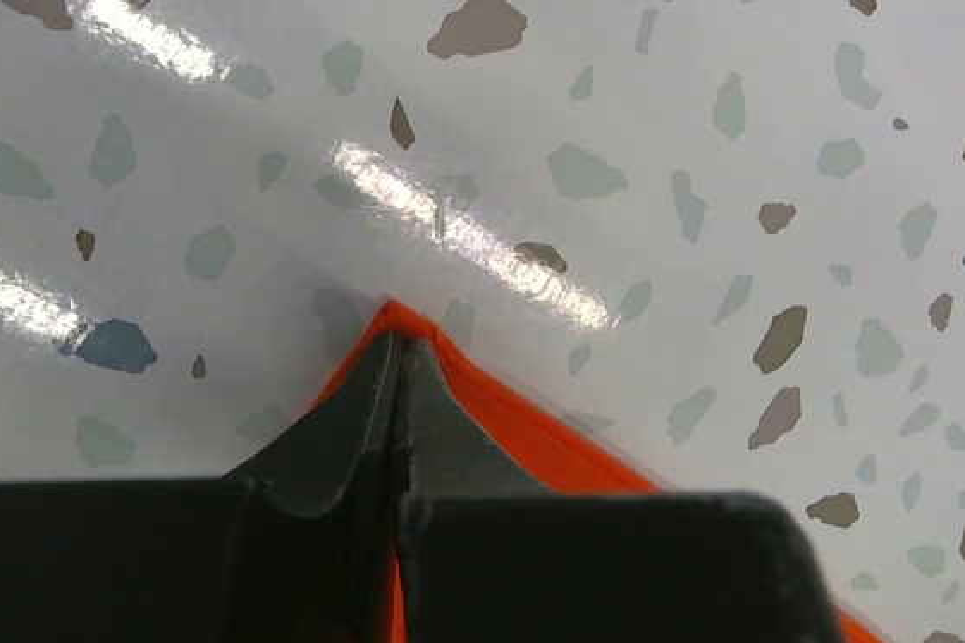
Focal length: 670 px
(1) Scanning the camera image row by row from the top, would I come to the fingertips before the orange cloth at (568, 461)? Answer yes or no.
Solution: Yes.
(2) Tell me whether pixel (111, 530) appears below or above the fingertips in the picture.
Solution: Below.
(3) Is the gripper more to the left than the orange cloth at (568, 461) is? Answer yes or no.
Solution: Yes.
